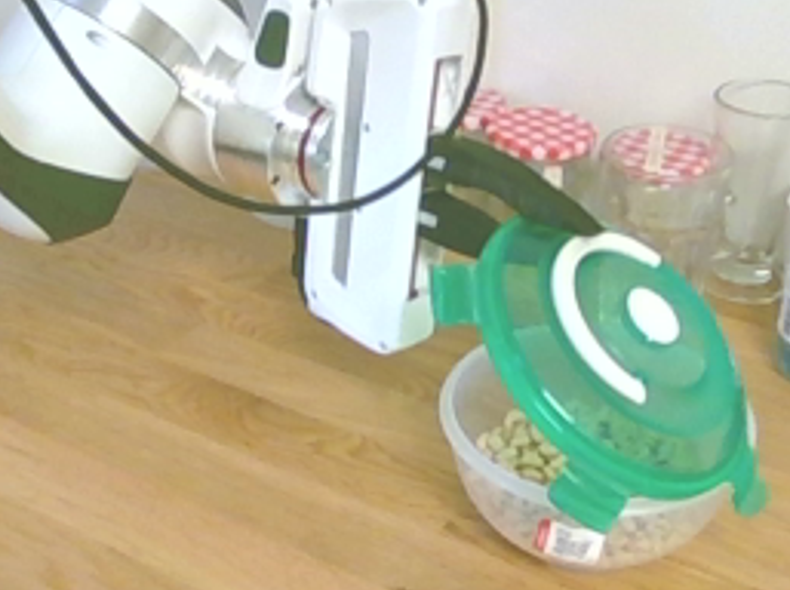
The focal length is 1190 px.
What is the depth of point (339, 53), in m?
0.620
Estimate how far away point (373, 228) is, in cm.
63.3
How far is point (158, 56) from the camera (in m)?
0.617
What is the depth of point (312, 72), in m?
0.622
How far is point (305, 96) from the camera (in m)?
0.641
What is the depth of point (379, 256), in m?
0.635
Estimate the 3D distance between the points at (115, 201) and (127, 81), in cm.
6.6
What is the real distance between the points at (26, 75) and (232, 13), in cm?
12.1
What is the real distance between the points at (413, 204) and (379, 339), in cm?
8.1
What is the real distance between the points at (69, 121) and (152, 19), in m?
0.068
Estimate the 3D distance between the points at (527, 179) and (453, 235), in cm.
5.0
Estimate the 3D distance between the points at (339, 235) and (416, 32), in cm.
12.8
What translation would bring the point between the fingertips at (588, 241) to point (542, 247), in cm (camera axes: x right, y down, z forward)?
-2.1, 0.3, 0.5
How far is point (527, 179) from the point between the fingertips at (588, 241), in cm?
4.5
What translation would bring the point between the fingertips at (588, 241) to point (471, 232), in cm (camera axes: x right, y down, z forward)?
-5.4, -0.6, 3.1
